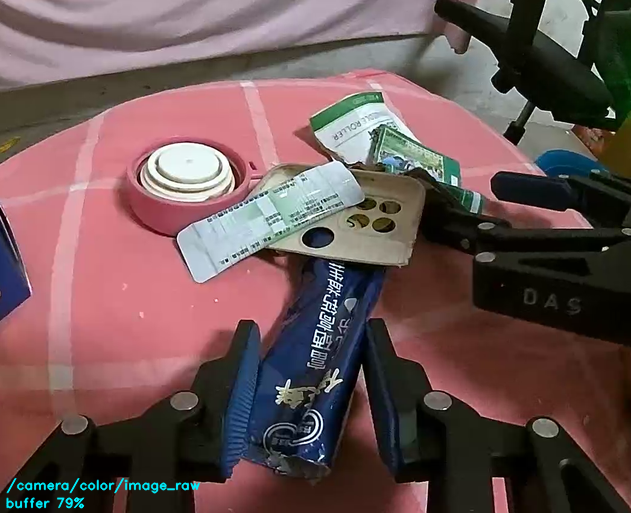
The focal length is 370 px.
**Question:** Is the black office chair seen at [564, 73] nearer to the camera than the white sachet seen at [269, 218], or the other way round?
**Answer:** The white sachet

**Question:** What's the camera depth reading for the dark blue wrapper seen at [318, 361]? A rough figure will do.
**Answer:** 11 cm

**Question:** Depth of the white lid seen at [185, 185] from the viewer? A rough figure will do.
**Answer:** 15 cm

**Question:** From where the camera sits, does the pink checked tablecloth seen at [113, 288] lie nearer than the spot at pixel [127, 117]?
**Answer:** Yes

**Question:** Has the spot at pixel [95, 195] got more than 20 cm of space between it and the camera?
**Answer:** No

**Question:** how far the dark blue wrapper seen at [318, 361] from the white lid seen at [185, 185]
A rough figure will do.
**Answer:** 9 cm

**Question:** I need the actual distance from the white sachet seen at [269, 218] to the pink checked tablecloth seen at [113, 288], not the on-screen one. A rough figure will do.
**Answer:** 7 cm

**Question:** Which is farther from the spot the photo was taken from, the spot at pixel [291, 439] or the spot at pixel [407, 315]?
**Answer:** The spot at pixel [407, 315]

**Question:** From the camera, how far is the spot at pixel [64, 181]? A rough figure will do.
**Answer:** 15 cm

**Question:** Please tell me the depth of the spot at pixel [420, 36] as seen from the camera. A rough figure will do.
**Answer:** 102 cm

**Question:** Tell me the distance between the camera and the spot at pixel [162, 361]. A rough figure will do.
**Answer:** 11 cm

